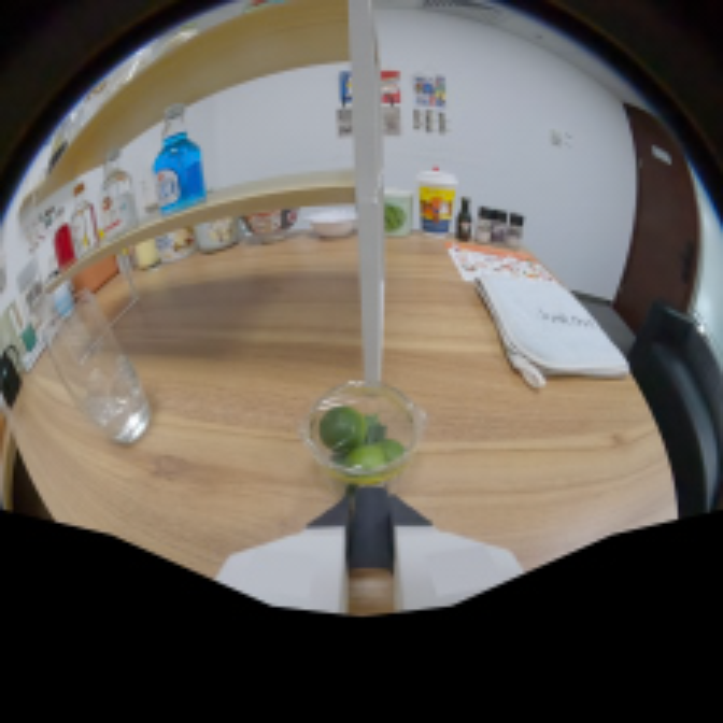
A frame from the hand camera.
In this image, the depth of the white cloth bag seen at [547, 324] is roughly 272 mm.
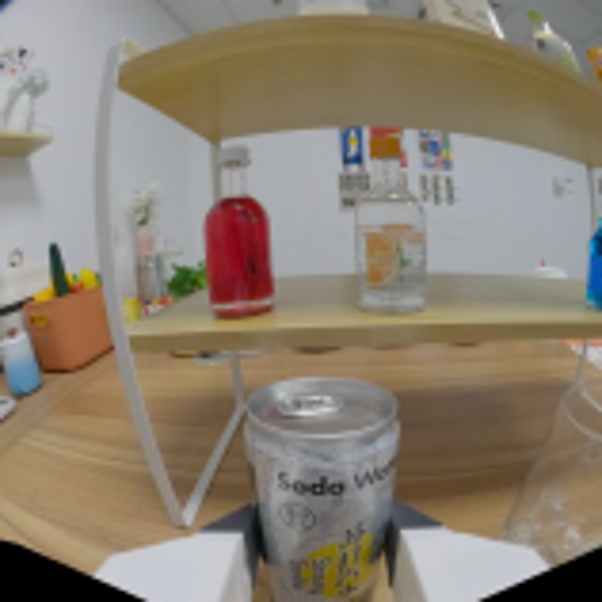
In this image, the depth of the cactus seen at [59, 268] is roughly 498 mm.
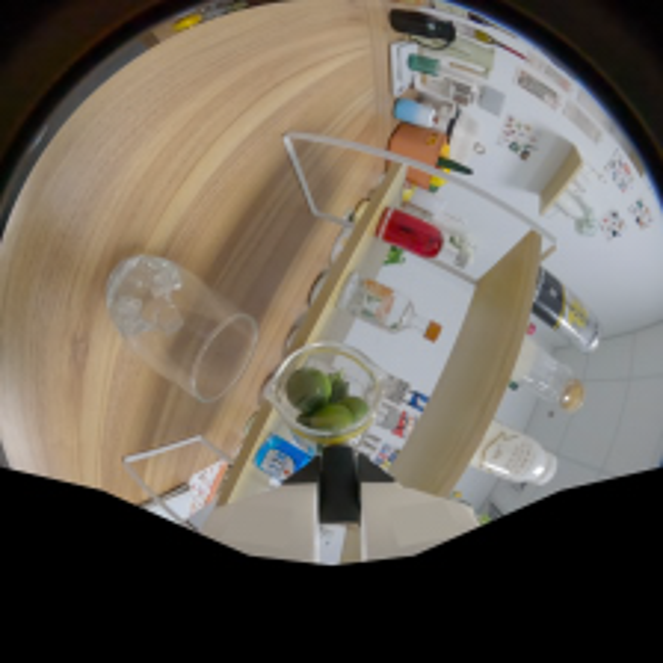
In this image, the depth of the desk seen at [179, 164] is roughly 157 mm.
